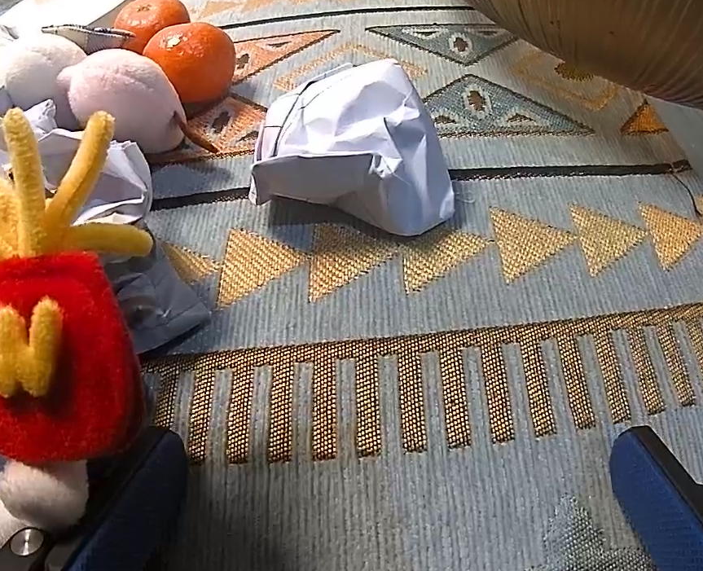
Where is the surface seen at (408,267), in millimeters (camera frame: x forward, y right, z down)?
(142, 16, -5)

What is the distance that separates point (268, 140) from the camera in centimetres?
14.9

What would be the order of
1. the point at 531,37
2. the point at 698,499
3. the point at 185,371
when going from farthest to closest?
1. the point at 531,37
2. the point at 185,371
3. the point at 698,499

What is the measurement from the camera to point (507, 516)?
0.101 meters

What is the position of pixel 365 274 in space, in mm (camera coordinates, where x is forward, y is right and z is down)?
(141, 4, -3)

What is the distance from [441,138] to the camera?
0.172 meters

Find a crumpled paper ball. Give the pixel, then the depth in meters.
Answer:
[357, 144], 0.133 meters

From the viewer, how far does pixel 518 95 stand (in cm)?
18.5

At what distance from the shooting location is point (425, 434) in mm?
114

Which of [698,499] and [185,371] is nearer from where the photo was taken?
[698,499]

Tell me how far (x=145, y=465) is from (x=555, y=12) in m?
0.170

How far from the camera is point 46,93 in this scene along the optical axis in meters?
0.138

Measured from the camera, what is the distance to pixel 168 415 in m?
0.122

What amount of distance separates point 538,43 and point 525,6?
0.091 ft

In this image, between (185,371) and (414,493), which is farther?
(185,371)

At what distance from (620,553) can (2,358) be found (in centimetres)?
13.0

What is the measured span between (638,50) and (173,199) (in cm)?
16.3

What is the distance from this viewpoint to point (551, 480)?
0.342 feet
